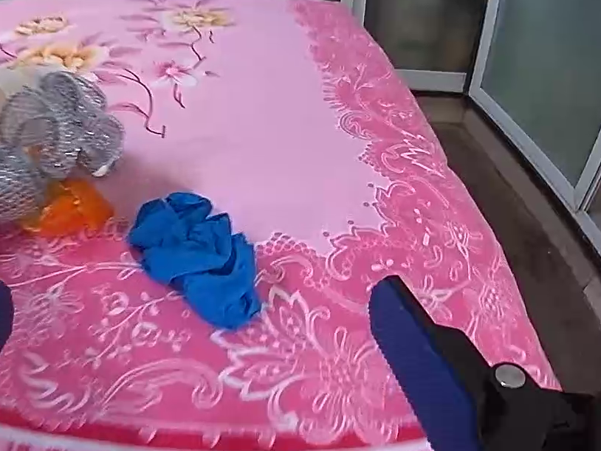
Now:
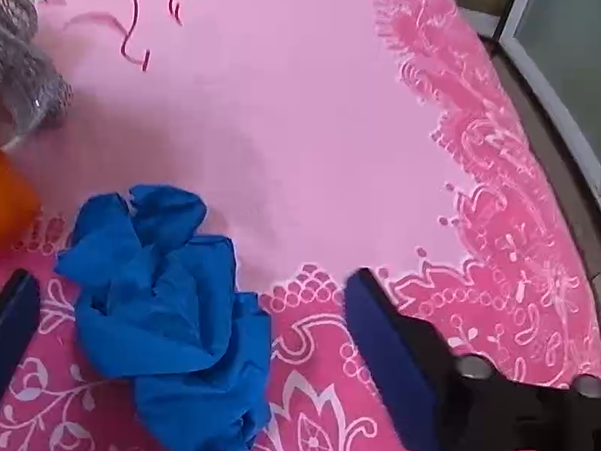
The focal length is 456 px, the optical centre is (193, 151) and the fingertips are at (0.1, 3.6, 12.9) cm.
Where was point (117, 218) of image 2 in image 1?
[162, 209]
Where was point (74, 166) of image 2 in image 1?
[128, 193]
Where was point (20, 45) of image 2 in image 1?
[99, 118]
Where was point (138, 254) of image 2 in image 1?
[177, 223]
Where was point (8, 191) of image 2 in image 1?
[97, 200]
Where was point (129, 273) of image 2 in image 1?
[173, 232]
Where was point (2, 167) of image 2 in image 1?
[90, 190]
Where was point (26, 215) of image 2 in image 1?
[105, 218]
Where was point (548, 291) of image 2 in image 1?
[450, 239]
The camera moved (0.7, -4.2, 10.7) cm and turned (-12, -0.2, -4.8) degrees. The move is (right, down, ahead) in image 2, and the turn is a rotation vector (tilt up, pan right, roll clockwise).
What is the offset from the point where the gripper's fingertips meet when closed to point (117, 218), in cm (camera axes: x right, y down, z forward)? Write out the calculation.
In image 1: (162, 209)
Lens distortion: small
With the camera's turn undone = (162, 209) rotated by (12, 0.2, 4.8) degrees = (163, 110)
Parallax in y = 110 - 218 = -108 px
Pixels from centre = 110 - 151 = -41 px
Depth = (focal length * move down - pixels from centre * move ahead) / parallax = (456 * (-4.2) - (-41) * 10.7) / (-108) = (-1915.2 - (-438.7)) / (-108) = -1476.5 / (-108) = 13.7 cm
Right of the camera = (x - centre x) * depth / focal length = (117 - 193) * 13.7 / 456 = -2.3 cm
Down from the camera = (y - centre y) * depth / focal length = (218 - 151) * 13.7 / 456 = 2.0 cm
From the fingertips = (right, down, depth) - fingertips = (-2.3, 2.0, 13.7) - (0.1, 3.6, 12.9) = (-2.4, -1.6, 0.8) cm
Between the fingers? maybe
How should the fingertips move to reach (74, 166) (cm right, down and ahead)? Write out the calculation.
In image 1: (128, 193)
Lens distortion: small
With the camera's turn undone = (128, 193) rotated by (12, 0.2, 4.8) degrees = (130, 92)
Parallax in y = 92 - 166 = -74 px
Pixels from centre = 92 - 151 = -59 px
Depth = (focal length * move down - pixels from centre * move ahead) / parallax = (456 * (-4.2) - (-59) * 10.7) / (-74) = (-1915.2 - (-631.3)) / (-74) = -1283.9 / (-74) = 17.4 cm
Right of the camera = (x - centre x) * depth / focal length = (74 - 193) * 17.4 / 456 = -4.5 cm
Down from the camera = (y - centre y) * depth / focal length = (166 - 151) * 17.4 / 456 = 0.6 cm
From the fingertips = (right, down, depth) - fingertips = (-4.5, 0.6, 17.4) - (0.1, 3.6, 12.9) = (-4.6, -3.0, 4.5) cm
Between the fingers? no
